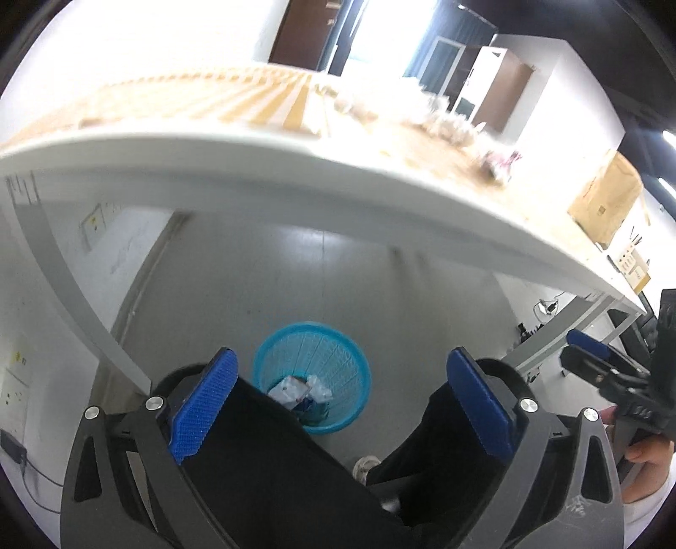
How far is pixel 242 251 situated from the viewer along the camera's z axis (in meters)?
1.031

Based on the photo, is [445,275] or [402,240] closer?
[402,240]

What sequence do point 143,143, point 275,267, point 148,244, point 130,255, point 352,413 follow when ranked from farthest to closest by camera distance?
point 275,267 > point 148,244 > point 130,255 > point 352,413 > point 143,143

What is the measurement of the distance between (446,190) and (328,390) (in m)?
0.668

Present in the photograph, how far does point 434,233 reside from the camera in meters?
0.178

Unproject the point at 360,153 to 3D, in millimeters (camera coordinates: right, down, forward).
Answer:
(10, -70, 131)

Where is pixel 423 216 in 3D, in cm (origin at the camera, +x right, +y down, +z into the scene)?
(5.2, -4.0, 15.3)

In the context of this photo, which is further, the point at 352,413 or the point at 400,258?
the point at 400,258

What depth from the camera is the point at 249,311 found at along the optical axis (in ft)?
2.805

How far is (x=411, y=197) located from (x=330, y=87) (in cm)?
29.1

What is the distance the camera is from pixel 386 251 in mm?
1353

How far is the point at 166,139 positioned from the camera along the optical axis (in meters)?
0.098

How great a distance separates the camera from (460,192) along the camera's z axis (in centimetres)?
14.9

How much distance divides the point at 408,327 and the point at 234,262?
2.472 feet

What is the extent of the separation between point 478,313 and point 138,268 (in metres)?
1.573

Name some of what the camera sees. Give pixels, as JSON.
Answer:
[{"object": "cardboard box", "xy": [604, 199]}, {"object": "blue mesh waste basket", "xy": [338, 351]}]

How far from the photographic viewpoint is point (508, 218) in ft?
0.530

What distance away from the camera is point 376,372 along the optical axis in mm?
848
